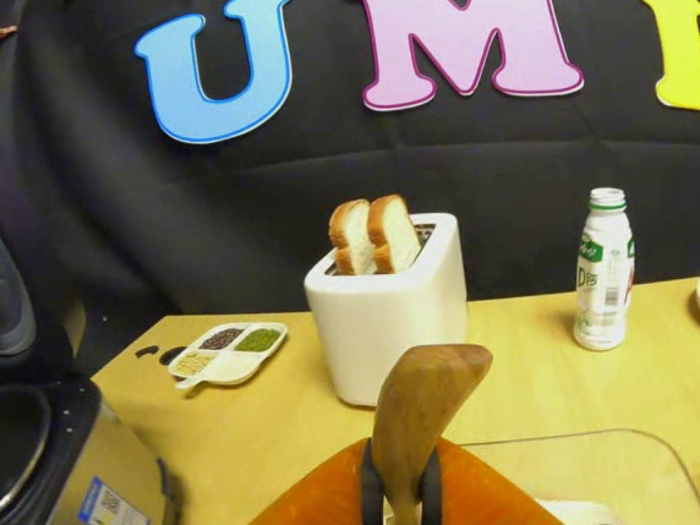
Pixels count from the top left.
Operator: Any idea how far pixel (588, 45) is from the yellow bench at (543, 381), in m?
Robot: 0.597 m.
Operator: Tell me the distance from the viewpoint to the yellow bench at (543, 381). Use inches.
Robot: 14.5 in.
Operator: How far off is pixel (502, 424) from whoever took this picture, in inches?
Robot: 12.8 in.
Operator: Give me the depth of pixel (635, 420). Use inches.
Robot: 10.5 in.
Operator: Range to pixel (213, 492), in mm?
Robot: 291 mm.
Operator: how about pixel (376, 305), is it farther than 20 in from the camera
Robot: No.
